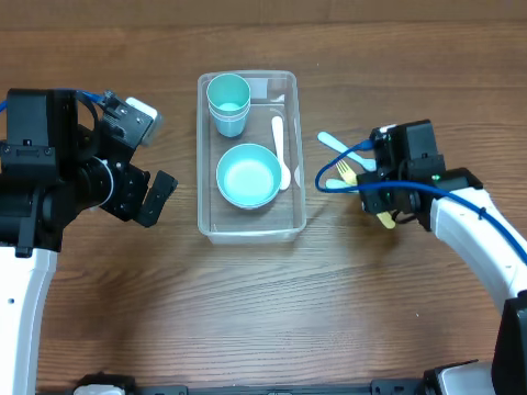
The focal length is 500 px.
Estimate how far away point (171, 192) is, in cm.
63.8
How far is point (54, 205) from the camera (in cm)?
41.3
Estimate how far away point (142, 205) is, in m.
0.588
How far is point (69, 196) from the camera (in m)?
0.445
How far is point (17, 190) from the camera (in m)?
0.401
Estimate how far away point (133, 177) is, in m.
0.559
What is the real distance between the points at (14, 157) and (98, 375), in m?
0.382
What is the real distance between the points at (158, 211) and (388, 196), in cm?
36.1
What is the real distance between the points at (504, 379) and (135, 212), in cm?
41.7
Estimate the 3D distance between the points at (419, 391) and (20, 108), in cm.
63.6
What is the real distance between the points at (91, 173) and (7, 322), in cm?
18.1
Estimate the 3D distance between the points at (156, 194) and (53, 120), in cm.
15.5
